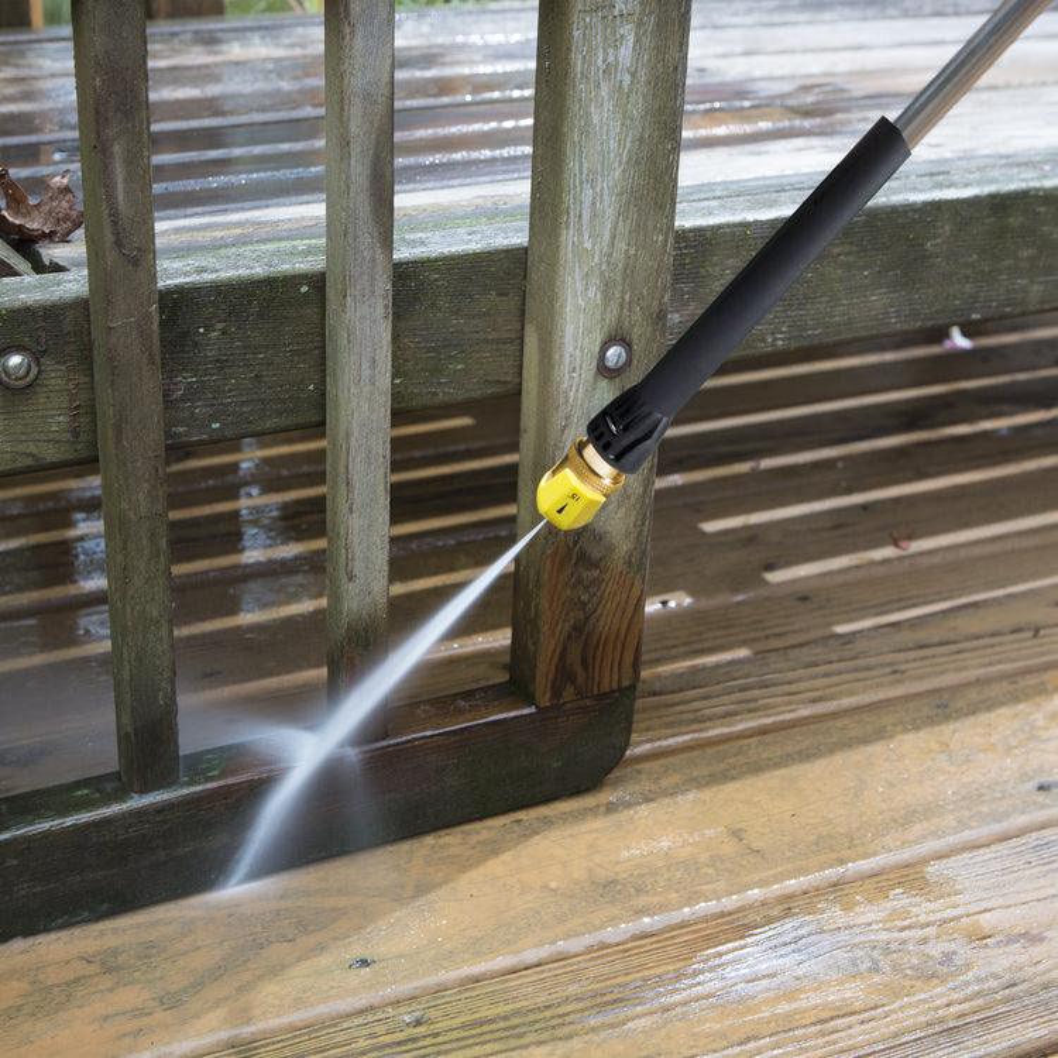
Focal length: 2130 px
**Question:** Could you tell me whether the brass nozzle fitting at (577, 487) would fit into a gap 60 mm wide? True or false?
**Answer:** True.

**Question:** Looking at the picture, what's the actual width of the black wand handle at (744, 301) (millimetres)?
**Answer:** 24 mm.

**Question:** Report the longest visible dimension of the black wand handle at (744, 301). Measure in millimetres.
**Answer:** 233 mm.

